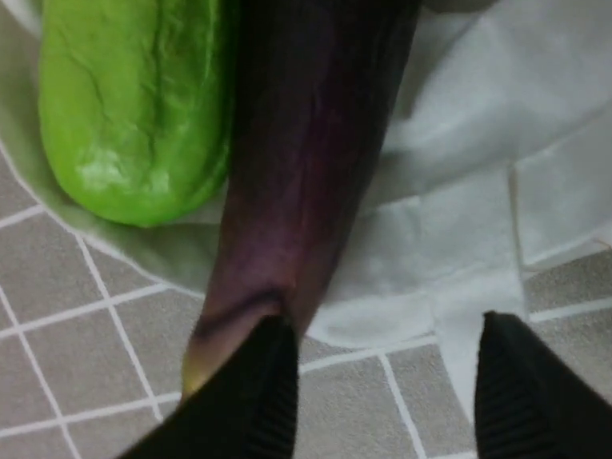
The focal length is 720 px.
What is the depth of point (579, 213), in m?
0.161
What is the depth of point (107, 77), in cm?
15.2
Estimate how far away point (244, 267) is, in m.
0.158
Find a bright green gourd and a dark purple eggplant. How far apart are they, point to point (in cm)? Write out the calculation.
Bright green gourd: pixel (135, 53), depth: about 15.0 cm
Dark purple eggplant: pixel (328, 92), depth: about 15.2 cm
Gap in the image plane: about 4.0 cm
Depth gap = 15.2 - 15.0 = 0.2 cm
Distance = sqrt(gap in the image plane^2 + depth gap^2) = sqrt(4.0^2 + 0.2^2) = 4.0 cm
